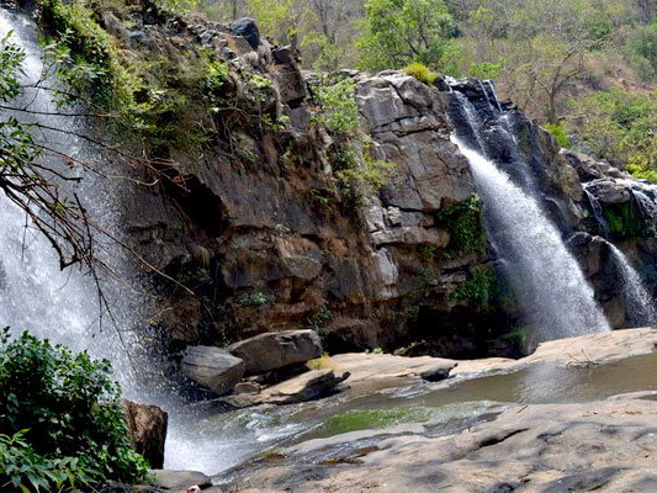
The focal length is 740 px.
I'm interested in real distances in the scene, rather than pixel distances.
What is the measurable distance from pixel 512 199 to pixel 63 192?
50.8 ft

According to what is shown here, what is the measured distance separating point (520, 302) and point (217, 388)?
1202 centimetres

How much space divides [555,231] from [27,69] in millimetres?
17466

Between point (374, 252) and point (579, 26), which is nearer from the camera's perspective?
point (374, 252)

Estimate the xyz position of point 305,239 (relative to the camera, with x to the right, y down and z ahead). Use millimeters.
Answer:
(-563, -162, 17777)

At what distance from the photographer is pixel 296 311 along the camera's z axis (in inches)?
681

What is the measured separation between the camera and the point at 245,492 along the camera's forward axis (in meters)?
6.26

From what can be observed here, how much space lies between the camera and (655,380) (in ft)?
37.5

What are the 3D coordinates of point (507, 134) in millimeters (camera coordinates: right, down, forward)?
(6129, -3835, 25978)

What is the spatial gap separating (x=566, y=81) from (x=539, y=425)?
40.7 m

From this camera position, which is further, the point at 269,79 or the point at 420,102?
the point at 420,102

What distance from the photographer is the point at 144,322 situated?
13795 mm

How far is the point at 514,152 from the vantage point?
25.8 meters

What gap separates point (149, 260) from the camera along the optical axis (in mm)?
14302

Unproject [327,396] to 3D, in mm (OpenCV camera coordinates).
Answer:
(-26, 2746, 13675)

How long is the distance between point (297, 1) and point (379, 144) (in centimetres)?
2594

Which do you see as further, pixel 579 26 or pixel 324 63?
pixel 579 26

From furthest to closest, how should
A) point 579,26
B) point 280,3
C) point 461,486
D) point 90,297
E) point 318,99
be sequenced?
point 579,26 → point 280,3 → point 318,99 → point 90,297 → point 461,486

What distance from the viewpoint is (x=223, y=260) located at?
15.9 meters

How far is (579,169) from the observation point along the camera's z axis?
2922cm

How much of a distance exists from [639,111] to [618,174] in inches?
477

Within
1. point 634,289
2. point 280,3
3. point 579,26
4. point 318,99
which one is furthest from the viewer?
point 579,26

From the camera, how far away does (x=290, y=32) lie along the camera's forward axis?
88.7 feet
